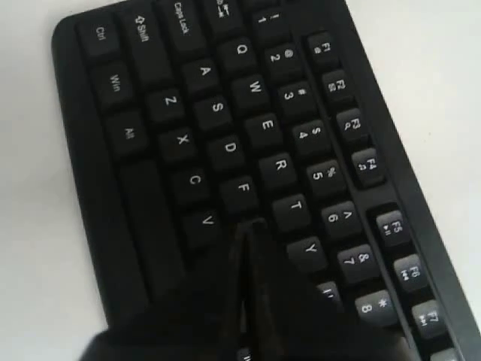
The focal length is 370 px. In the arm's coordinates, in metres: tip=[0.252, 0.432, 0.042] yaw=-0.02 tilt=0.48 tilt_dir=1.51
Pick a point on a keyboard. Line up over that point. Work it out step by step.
Keyboard: at (216, 114)
Going straight down, the gripper lands at: (240, 258)
Error right in the picture ≈ -0.012 m
Error up in the picture ≈ 0.061 m
Picture right, in the arm's axes = (cos(yaw), sin(yaw)) = (cos(-0.02), sin(-0.02)) = (1.000, -0.020)
Picture up, in the arm's axes = (-sin(yaw), cos(yaw)) = (0.020, 1.000)
Move = error right × picture right + error up × picture up = -0.012 × (1.000, -0.020) + 0.061 × (0.020, 1.000) = (-0.011, 0.061) m
Goal = tip + move = (0.252, 0.432) + (-0.011, 0.061) = (0.241, 0.493) m
Length of the move = √((-0.011)² + 0.061²) = 0.062 m
Lined up already (within 0.02 m)? 0.062 ≥ 0.02, so no
